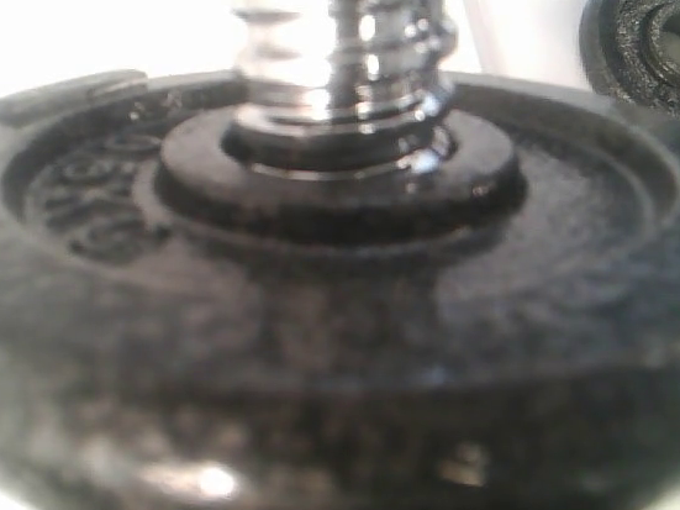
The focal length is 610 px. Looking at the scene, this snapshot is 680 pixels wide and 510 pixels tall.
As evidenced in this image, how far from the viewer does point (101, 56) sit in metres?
0.256

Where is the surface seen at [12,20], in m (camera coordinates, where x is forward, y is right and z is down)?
(0.257, -0.140, -0.100)

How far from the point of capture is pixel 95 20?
0.261 m

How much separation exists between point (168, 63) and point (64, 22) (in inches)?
1.92

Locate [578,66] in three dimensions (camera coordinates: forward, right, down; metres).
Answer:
(0.284, 0.111, -0.088)

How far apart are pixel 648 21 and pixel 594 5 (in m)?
0.028

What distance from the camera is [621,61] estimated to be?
0.288 m

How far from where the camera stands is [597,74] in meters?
0.284

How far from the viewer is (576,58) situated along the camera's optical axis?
28.5cm

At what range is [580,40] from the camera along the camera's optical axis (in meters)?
0.287

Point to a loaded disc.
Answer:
(309, 337)

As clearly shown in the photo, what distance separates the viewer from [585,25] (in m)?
0.289

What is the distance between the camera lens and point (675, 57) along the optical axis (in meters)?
0.297
